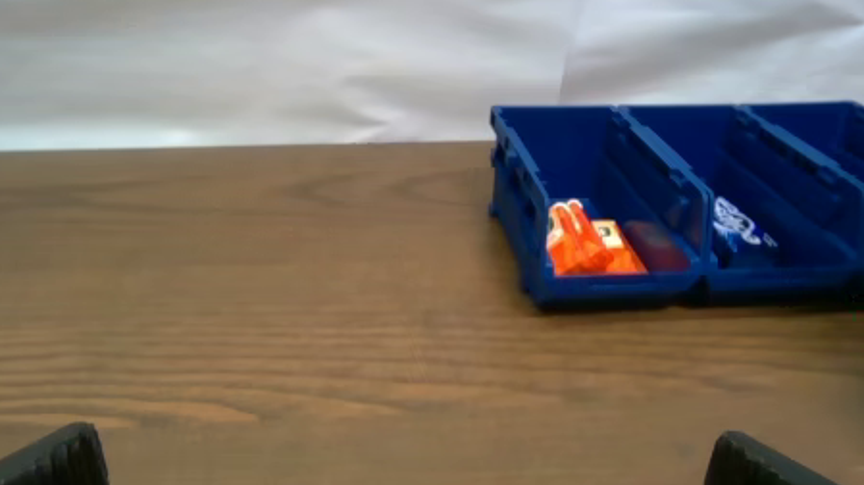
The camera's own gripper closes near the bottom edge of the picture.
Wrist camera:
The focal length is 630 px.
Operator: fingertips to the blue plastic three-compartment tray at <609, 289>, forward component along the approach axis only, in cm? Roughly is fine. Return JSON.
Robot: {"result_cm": 26}
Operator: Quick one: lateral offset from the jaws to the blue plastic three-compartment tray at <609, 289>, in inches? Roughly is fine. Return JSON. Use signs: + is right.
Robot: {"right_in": 4}
